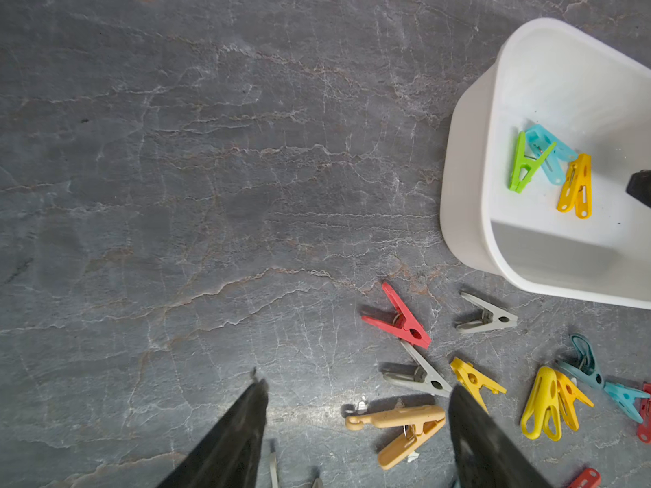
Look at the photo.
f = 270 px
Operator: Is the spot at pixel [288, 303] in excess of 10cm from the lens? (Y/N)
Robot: Y
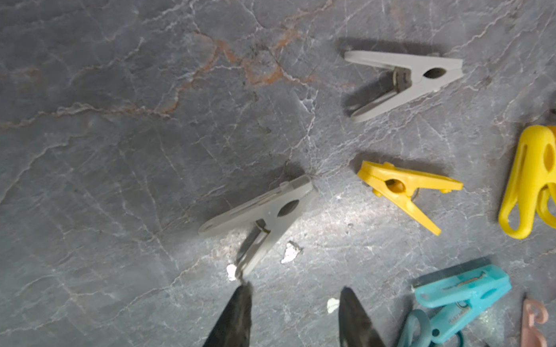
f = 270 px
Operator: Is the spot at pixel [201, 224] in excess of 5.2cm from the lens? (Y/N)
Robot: Y
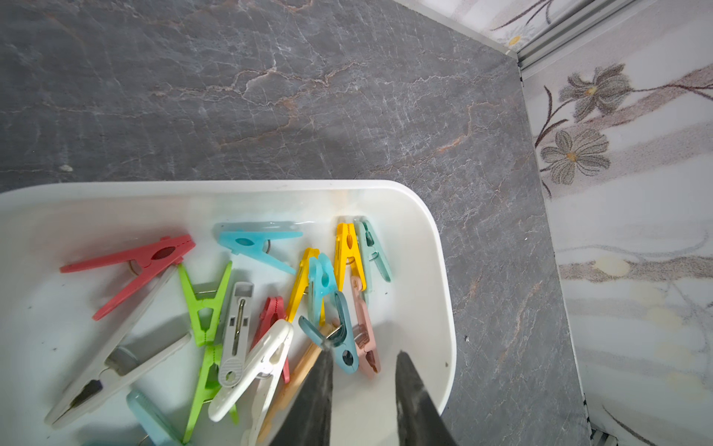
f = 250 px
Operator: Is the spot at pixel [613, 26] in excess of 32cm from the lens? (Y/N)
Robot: Y
